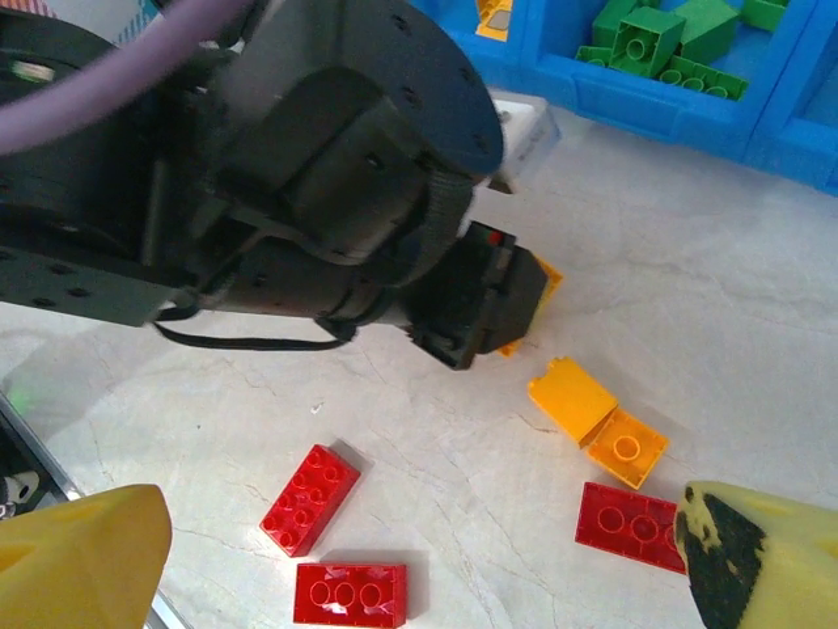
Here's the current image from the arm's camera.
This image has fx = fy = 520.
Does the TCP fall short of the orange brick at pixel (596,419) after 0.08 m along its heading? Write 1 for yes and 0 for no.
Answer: 1
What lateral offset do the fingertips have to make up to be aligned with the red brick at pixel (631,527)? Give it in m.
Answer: right 0.110
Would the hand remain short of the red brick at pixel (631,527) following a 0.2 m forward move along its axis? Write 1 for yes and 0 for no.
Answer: 0
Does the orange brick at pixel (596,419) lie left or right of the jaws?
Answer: right
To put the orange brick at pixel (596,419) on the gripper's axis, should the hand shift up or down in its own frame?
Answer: down
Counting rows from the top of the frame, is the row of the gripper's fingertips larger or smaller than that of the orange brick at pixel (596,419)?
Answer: larger
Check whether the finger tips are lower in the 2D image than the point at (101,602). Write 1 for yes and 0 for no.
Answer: 0
